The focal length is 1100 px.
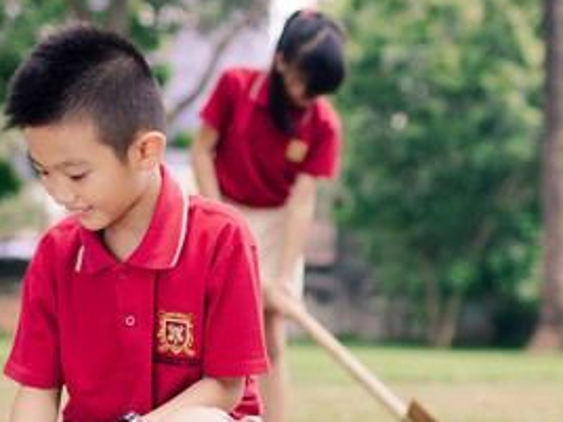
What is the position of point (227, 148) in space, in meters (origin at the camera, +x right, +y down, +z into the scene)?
(-0.22, -0.25, 4.47)

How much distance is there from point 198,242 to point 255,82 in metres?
2.19

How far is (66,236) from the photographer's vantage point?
2.34 m

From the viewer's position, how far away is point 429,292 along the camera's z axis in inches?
1248

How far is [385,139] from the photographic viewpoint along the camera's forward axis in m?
30.0

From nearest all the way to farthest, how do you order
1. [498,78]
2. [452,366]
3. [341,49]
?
[341,49] → [452,366] → [498,78]

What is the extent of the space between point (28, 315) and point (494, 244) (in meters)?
29.3

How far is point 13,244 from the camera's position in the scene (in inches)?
1302

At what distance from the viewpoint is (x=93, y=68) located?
2.19m

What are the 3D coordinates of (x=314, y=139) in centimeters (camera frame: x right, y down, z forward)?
(13, -28, 442)

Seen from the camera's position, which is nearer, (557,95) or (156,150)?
(156,150)

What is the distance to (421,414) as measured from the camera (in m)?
4.16

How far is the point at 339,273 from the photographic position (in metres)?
36.0

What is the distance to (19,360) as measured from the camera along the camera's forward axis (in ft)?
7.60

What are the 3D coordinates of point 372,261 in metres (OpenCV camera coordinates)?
(2.73, 1.53, 33.15)

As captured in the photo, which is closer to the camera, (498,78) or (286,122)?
(286,122)

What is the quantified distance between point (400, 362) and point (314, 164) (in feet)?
41.6

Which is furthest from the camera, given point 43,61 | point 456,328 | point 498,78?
point 456,328

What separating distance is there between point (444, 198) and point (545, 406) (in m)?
21.8

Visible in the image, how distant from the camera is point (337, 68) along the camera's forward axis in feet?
13.0

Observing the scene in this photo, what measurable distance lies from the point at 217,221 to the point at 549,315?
1783 centimetres

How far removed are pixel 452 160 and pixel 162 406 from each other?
2776 cm

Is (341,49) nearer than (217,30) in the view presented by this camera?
Yes
